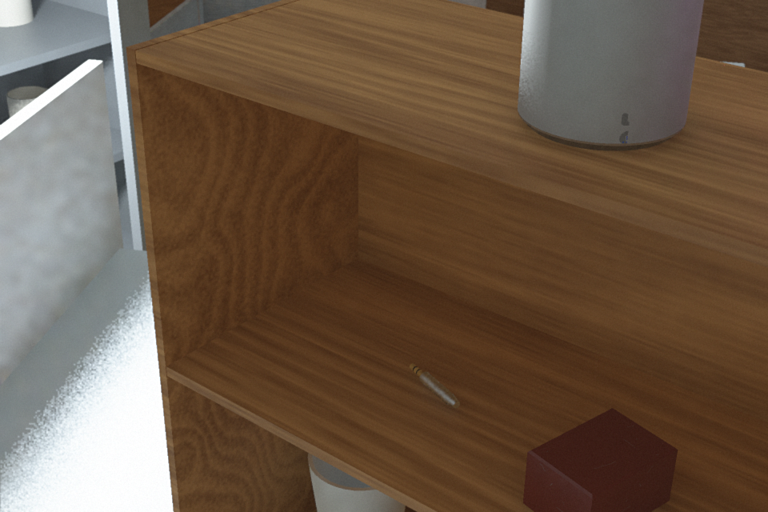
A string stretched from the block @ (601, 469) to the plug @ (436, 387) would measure 5.3 in.
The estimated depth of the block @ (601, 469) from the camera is 21.5 in.
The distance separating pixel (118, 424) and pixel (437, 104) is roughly 34.4 in.
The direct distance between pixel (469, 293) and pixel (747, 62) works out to 164.0 in.
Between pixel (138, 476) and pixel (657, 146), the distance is 34.2 in.
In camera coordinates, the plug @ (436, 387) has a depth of 25.8 in.
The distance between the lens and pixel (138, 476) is 47.7 in.
